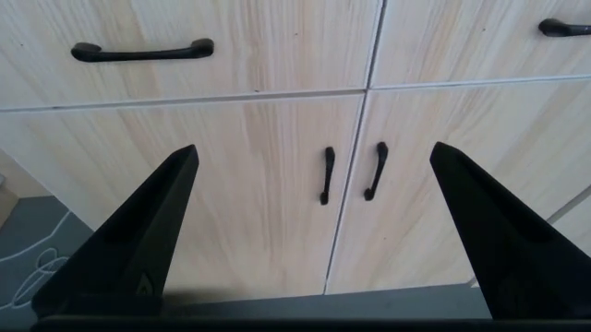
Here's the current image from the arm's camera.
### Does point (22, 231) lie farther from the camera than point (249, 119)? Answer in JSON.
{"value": true}

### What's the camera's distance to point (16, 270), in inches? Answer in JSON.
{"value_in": 39.7}

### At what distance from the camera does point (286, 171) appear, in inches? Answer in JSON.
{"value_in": 17.4}

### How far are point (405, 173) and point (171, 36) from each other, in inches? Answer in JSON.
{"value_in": 15.3}

